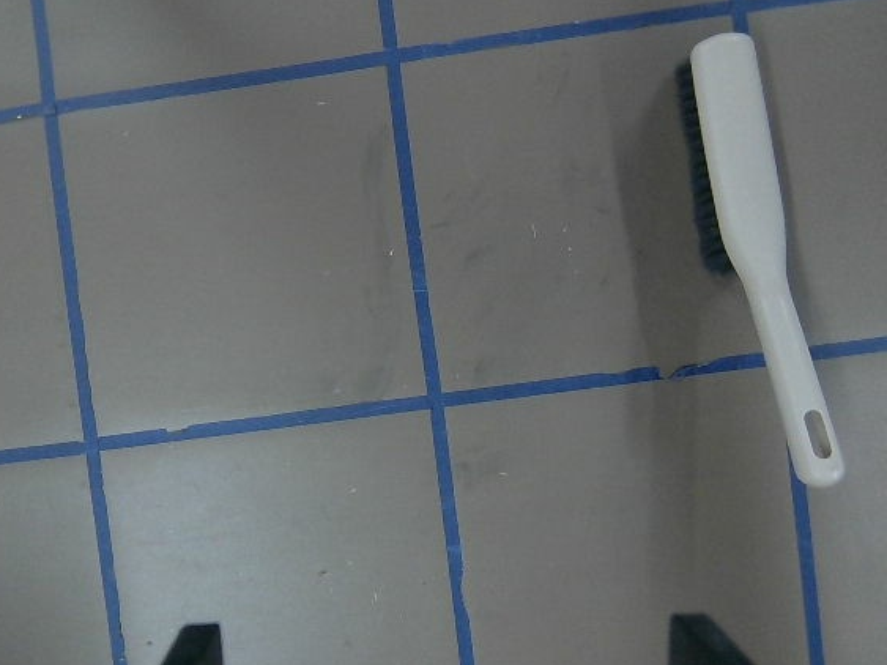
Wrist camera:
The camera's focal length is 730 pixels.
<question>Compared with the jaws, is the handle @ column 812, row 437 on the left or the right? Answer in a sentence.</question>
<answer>The lateral correction needed for the handle @ column 812, row 437 is to the right.</answer>
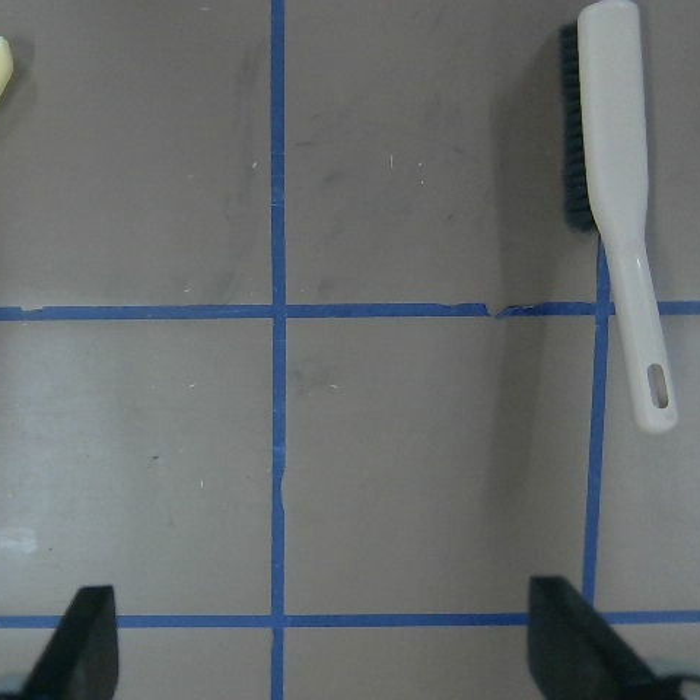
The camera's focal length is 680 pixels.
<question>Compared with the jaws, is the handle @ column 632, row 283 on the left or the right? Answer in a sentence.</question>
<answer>The lateral correction needed for the handle @ column 632, row 283 is to the right.</answer>
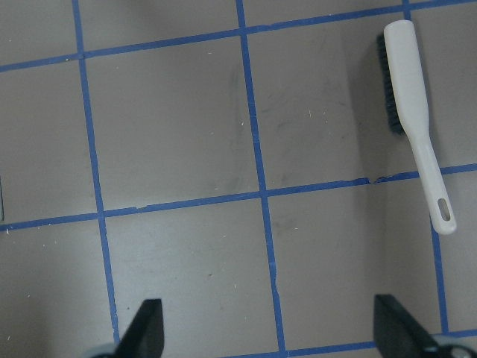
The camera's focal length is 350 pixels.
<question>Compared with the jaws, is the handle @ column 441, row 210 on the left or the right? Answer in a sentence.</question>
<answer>The lateral correction needed for the handle @ column 441, row 210 is to the right.</answer>
